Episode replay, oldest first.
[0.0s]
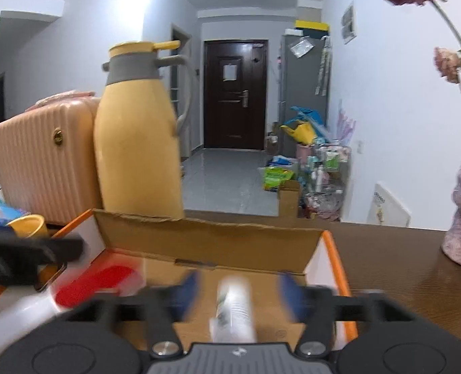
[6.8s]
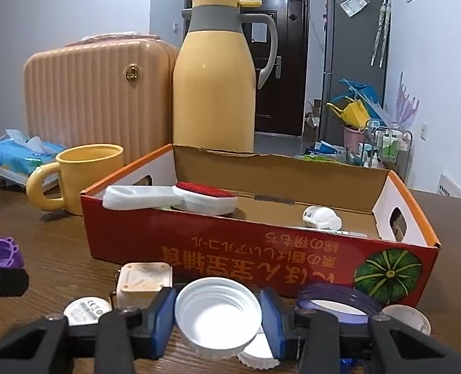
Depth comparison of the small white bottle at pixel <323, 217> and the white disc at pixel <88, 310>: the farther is the small white bottle.
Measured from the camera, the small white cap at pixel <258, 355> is 8.0 inches away.
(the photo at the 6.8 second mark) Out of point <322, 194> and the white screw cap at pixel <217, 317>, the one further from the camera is point <322, 194>.
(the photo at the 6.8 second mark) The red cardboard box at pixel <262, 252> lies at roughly 10.8 inches from the camera.
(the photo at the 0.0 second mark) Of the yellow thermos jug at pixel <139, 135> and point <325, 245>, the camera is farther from the yellow thermos jug at pixel <139, 135>.
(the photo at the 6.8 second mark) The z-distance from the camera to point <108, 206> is 9.5 inches.
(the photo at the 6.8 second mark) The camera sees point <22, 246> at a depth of 13.5 inches.
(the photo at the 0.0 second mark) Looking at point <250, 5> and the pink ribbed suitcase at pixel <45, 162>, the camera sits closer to the pink ribbed suitcase at pixel <45, 162>.
